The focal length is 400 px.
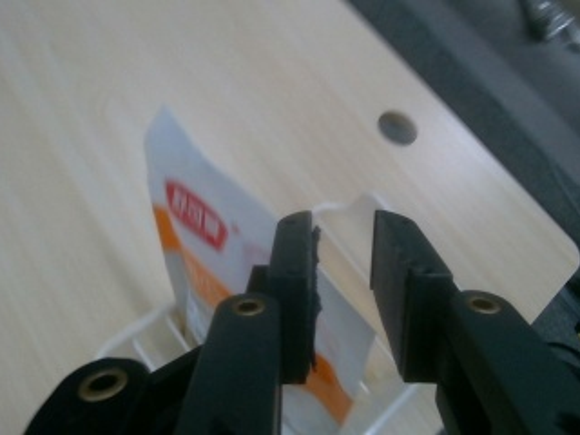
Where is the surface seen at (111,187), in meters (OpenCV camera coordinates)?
(-0.155, -0.026, 0.351)

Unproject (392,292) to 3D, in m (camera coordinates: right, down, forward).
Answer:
(0.022, 0.016, 0.085)

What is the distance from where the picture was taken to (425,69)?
4.602ft

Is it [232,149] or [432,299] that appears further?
[232,149]

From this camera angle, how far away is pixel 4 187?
1.089 ft

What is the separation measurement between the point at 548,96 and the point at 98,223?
171.6cm

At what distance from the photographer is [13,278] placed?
30.8 centimetres

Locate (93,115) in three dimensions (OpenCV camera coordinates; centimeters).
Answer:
(-18.3, -9.6, 37.4)

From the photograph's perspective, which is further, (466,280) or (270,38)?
(270,38)

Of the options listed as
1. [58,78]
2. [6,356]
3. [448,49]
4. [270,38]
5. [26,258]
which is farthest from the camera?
[448,49]

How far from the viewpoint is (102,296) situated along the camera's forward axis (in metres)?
0.315

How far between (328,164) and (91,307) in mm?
251

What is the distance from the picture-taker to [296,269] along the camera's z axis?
78 millimetres

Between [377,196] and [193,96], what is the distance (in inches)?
8.45

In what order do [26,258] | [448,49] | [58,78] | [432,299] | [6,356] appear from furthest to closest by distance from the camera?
1. [448,49]
2. [58,78]
3. [26,258]
4. [6,356]
5. [432,299]

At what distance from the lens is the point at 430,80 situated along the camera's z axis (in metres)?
1.387

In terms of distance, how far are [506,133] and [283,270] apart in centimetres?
153.9

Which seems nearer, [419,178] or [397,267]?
[397,267]

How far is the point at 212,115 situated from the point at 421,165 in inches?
9.11

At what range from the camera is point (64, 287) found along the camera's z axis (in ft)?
1.024

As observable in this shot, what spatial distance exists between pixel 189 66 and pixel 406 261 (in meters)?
0.401

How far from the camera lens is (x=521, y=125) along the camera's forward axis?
1.398 metres

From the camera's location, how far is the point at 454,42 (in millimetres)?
1494
